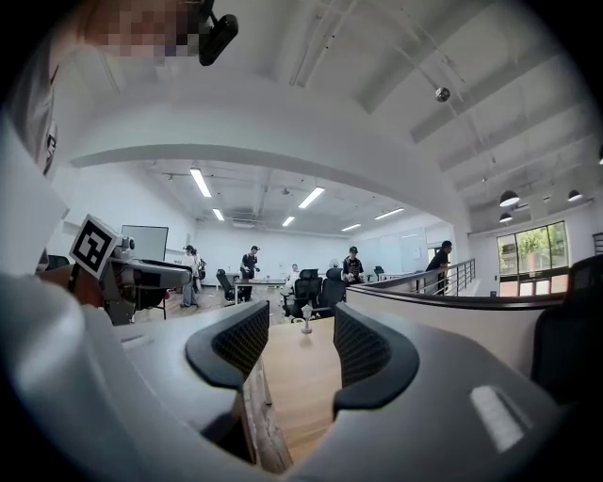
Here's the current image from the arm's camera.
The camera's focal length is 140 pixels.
Which is at less depth: the spot at pixel x=366, y=120 or the spot at pixel x=227, y=287? Answer: the spot at pixel x=366, y=120
Kindly provide the distance between the spot at pixel x=227, y=287 and the spot at pixel x=249, y=233. Give it in meters. Answer: approx. 3.09 meters
Does the camera see the spot at pixel x=233, y=193 from a shorter distance than the spot at pixel x=257, y=158? Answer yes or no. Answer: no
How much distance separates the camera from the spot at pixel x=415, y=217, in meters? Answer: approx. 4.52 meters
Depth of the spot at pixel x=249, y=233 from the viewer, in meters? Answer: approx. 6.00 meters
From this vantage point, how far off is the spot at pixel x=285, y=153, in meters? Answer: approx. 1.19 meters
What is the distance between the spot at pixel x=415, y=217 and the spot at pixel x=257, y=158, measured point to point, in meters? Answer: approx. 5.83 meters
How far from the spot at pixel x=285, y=153 is the spot at pixel x=233, y=193, in meters? Answer: approx. 3.90 meters
